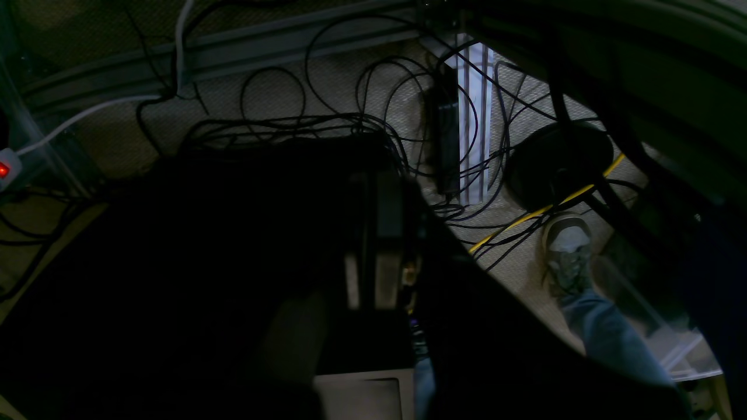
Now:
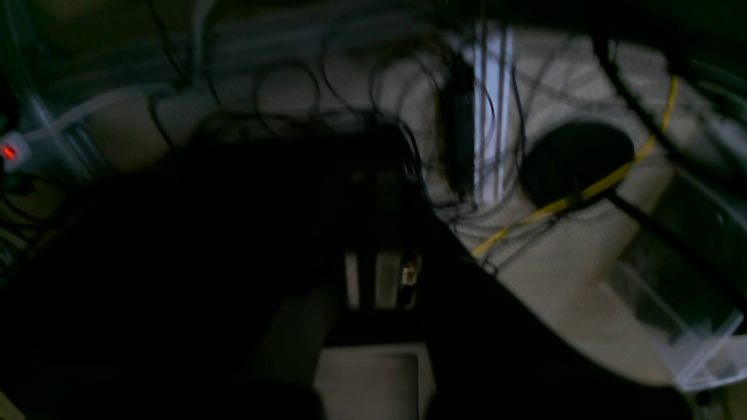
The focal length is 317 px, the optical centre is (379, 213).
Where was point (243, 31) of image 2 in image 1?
[227, 43]
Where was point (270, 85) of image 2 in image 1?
[256, 93]
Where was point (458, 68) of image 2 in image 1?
[442, 76]
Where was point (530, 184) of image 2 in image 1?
[514, 186]
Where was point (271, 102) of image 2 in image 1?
[257, 108]
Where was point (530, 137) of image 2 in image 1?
[514, 142]
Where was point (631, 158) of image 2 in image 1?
[610, 162]
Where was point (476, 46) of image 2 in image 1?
[458, 55]
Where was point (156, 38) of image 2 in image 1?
[139, 50]
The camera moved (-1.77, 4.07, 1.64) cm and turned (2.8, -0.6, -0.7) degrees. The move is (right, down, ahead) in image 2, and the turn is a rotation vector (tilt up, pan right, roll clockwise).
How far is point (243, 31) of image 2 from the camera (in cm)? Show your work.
Match in image 1: (227, 43)
Lens distortion: small
Corrected for the turn = (227, 43) rotated by (-2.8, 0.6, 0.7) degrees = (237, 61)
Disparity in y = 61 - 31 = 30 px
Pixels from centre = 61 - 213 = -152 px
Depth = (focal length · move down - pixels from centre · move ahead) / disparity = (317 · 4.07 - (-152) · 1.64) / 30 = (1290.19 - (-249.28)) / 30 = 1539.47 / 30 = 51.3 cm
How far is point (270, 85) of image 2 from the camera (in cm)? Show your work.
Match in image 1: (256, 93)
Lens distortion: small
Corrected for the turn = (256, 93) rotated by (-2.8, 0.6, 0.7) degrees = (263, 109)
Disparity in y = 109 - 85 = 24 px
Pixels from centre = 109 - 213 = -104 px
Depth = (focal length · move down - pixels from centre · move ahead) / disparity = (317 · 4.07 - (-104) · 1.64) / 24 = (1290.19 - (-170.56)) / 24 = 1460.75 / 24 = 60.9 cm
